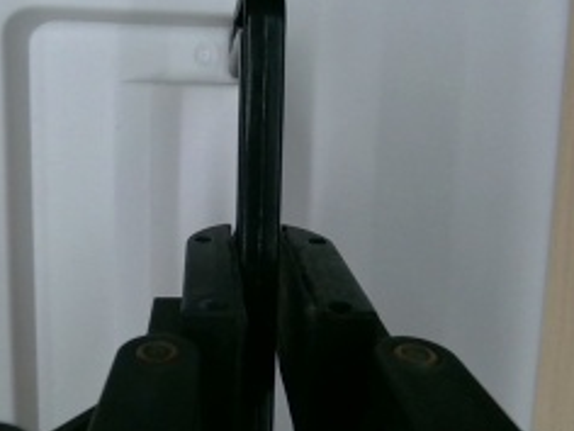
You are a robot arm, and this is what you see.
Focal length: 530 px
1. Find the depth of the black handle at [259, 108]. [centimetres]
About 8.9 cm
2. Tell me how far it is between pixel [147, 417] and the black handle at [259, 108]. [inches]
About 2.0 in
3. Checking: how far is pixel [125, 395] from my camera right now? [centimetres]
About 6.2 cm
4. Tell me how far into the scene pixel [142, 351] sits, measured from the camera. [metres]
About 0.071 m
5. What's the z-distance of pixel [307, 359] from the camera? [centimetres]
About 7.9 cm
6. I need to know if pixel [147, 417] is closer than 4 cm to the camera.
No
